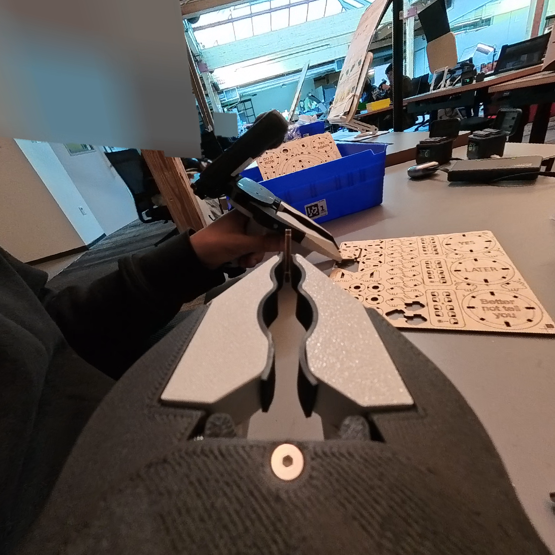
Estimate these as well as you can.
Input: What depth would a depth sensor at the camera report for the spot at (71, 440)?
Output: about 8.3 in
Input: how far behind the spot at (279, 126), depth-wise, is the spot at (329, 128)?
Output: about 129.2 in
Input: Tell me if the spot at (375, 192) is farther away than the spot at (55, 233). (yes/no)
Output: no
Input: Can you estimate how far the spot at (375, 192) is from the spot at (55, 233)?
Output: about 169.3 in
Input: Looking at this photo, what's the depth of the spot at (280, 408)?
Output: about 7.7 in
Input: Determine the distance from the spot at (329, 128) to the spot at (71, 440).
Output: about 160.1 in
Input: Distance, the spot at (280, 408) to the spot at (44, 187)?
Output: about 169.9 in
